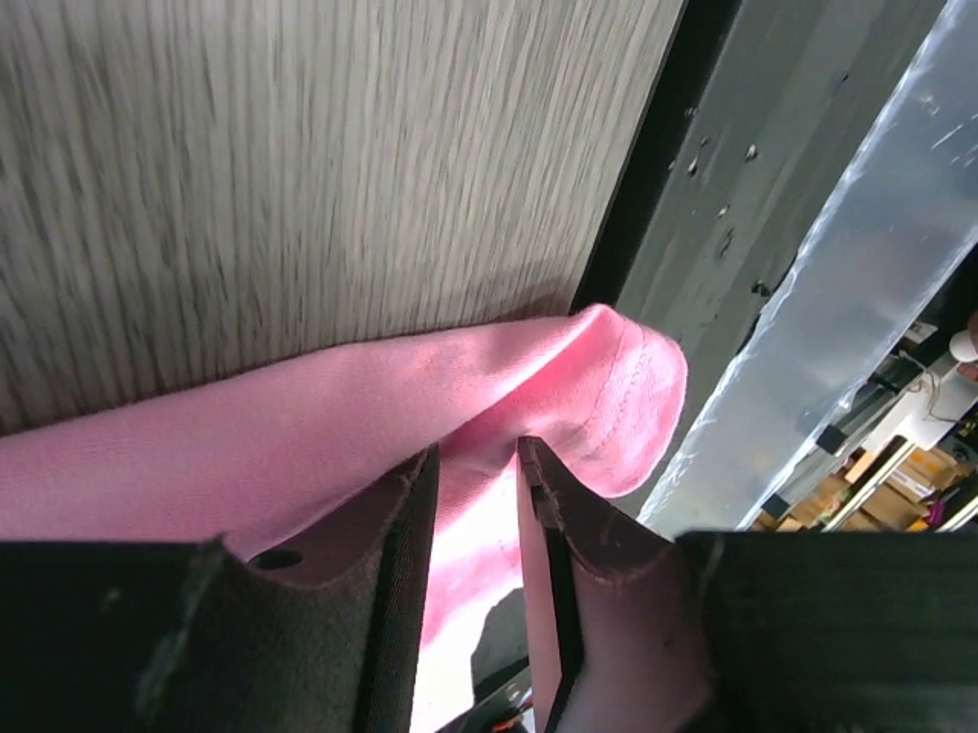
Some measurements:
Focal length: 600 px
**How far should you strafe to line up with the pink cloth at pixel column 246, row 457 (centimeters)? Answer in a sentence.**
Compared with the fingertips, the pink cloth sits off to the side by 3.8 centimetres left.

